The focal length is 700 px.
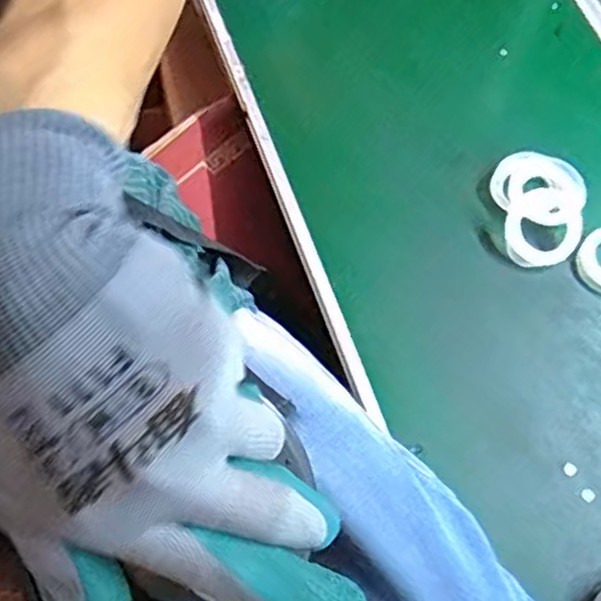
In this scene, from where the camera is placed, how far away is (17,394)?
19.5 cm

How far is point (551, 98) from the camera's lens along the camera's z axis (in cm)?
69.7

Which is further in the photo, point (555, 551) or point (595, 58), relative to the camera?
point (595, 58)

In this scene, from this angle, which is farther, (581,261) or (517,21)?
(517,21)

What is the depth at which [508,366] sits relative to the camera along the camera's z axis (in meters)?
0.534

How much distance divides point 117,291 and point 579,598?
40.4cm

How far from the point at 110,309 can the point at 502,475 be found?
0.384 m

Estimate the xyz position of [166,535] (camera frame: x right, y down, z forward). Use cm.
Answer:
(-4.0, 7.1, 20.5)

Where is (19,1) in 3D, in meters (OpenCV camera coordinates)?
(-0.092, -0.097, 0.238)

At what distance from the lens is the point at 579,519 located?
472mm

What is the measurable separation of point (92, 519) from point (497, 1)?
0.698m

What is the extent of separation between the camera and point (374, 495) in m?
0.359

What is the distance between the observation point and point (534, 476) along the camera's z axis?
49.0cm

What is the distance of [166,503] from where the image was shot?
0.654 ft

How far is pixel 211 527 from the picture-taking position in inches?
8.26

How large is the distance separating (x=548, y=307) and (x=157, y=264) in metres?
0.413

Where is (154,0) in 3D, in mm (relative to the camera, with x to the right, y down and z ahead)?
(-56, -114, 279)

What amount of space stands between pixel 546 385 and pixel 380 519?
9.04 inches

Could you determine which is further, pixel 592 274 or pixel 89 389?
pixel 592 274

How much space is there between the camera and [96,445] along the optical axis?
0.622 feet

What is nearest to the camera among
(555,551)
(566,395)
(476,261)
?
(555,551)

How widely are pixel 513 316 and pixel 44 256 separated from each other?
1.404 ft

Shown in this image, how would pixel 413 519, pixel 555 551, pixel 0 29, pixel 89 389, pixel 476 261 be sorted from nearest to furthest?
pixel 89 389, pixel 0 29, pixel 413 519, pixel 555 551, pixel 476 261
